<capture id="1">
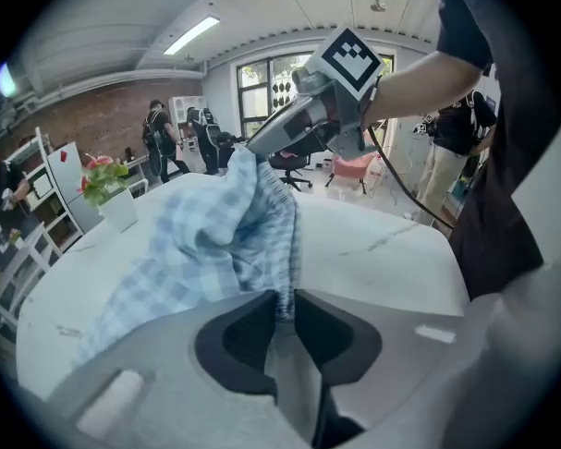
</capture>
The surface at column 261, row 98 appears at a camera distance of 2.73 meters.
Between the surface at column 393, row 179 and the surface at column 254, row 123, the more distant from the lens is the surface at column 254, row 123.
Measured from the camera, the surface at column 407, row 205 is 1.65 meters away.
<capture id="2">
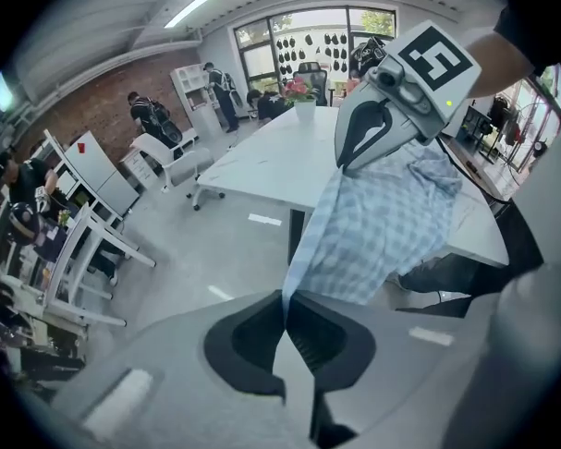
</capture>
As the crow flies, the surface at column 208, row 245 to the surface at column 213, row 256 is 0.13 meters.
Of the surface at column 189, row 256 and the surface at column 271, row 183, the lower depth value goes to the surface at column 271, row 183.
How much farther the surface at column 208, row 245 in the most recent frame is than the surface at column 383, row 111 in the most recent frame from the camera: 1.00 meters.
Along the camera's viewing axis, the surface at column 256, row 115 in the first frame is 3.05 meters out.
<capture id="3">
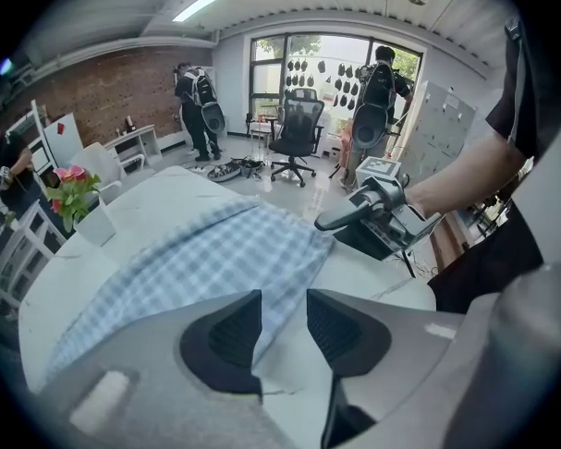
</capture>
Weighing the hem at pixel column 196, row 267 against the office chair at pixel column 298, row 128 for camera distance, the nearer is the hem.
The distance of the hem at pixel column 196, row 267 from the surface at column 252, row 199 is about 0.15 meters.
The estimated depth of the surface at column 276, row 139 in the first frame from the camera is 0.15 meters.
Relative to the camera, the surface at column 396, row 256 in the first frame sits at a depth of 0.14 meters.
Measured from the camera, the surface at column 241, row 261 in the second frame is 0.99 meters away.
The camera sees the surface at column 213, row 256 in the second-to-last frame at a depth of 1.05 meters.
